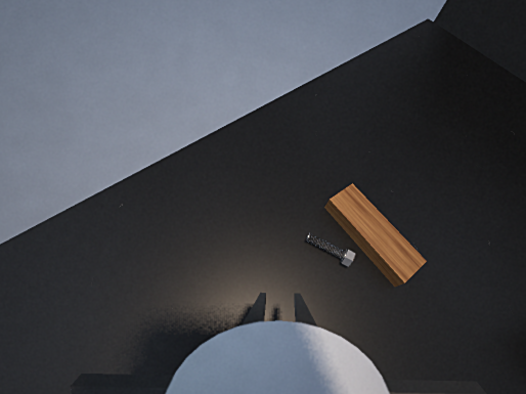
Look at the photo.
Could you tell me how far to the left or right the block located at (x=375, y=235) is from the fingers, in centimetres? Right: 7.9 cm.
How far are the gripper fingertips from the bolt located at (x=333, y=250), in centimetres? ~8.6 cm.
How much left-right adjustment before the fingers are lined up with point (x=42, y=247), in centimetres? Left: 17.6 cm.
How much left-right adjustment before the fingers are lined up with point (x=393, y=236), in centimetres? Right: 9.6 cm.
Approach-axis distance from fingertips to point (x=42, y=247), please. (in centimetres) ~5.0 cm.
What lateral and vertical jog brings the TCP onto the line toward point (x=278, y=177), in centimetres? Left: 0.2 cm; up: 5.4 cm.
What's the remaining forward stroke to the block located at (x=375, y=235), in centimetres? ~8.2 cm.
